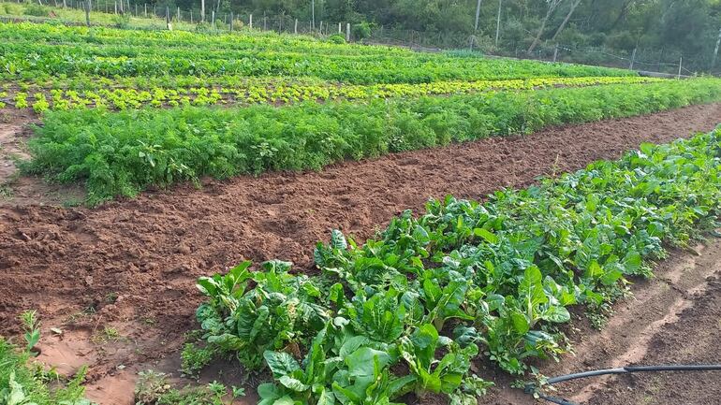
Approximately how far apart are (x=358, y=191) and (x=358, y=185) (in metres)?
0.24

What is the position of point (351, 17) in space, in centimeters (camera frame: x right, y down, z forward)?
(-100, -2078, 5656)

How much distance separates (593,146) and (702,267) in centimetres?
585

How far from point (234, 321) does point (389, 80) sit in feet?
53.0

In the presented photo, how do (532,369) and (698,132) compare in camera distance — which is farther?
(698,132)

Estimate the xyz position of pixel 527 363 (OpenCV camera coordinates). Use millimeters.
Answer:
(1428, 1376, 4312)

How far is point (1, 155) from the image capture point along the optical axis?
7.68 meters

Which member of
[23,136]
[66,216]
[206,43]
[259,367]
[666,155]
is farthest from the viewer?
[206,43]

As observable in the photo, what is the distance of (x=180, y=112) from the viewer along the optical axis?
8.55 meters

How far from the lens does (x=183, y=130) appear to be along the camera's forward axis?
7.61m

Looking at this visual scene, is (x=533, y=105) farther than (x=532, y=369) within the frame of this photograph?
Yes

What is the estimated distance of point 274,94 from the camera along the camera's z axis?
1365 centimetres

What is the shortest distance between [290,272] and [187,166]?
9.44 feet

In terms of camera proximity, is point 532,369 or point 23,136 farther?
point 23,136

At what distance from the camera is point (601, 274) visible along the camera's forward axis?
5422 mm

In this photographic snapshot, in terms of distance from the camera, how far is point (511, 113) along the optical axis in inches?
488

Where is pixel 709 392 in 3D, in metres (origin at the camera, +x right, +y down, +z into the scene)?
(2.87, 1.56, 4.15)

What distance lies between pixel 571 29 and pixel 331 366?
60838 millimetres

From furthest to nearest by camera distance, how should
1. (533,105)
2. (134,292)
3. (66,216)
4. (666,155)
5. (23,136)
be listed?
(533,105)
(666,155)
(23,136)
(66,216)
(134,292)

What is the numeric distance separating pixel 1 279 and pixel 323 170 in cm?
482

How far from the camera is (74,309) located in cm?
434

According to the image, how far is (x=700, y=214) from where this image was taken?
7781 mm

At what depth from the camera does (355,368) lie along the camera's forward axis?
340 cm
